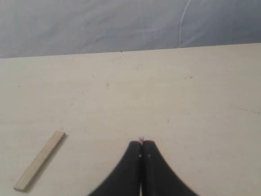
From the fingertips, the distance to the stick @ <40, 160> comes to 28.0 cm.
